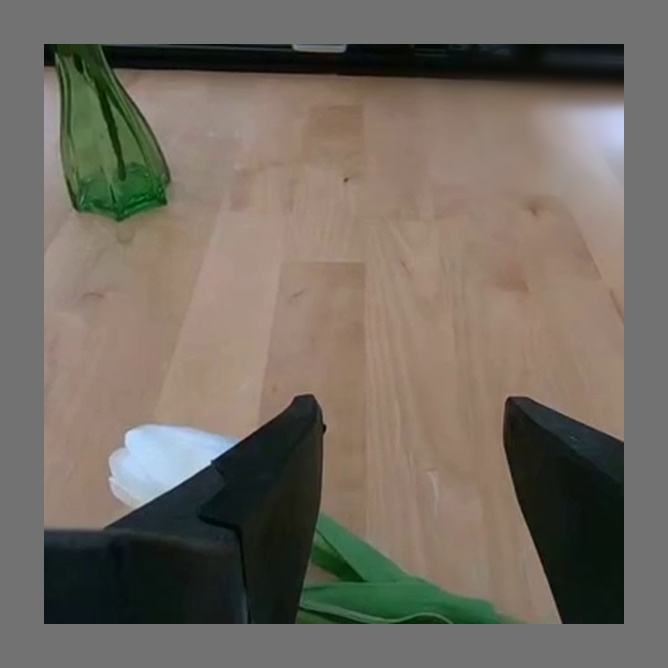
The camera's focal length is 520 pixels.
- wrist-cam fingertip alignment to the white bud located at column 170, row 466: Left by 2.8 in; down by 1.4 in.
